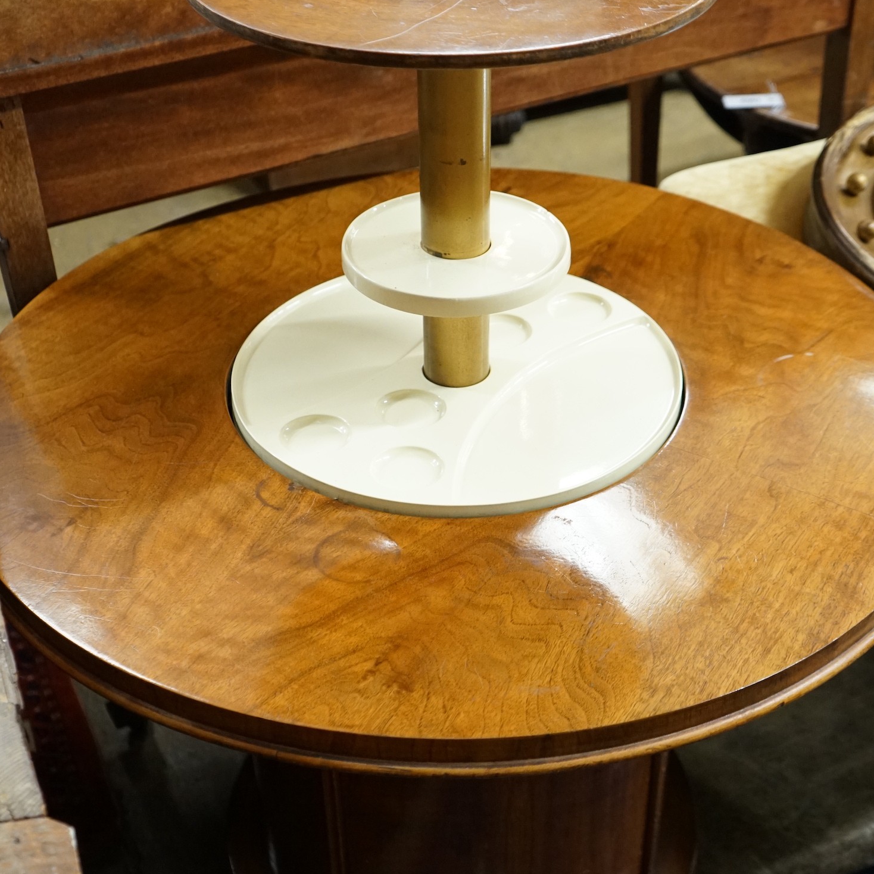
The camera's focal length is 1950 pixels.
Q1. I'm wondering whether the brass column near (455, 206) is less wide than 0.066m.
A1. yes

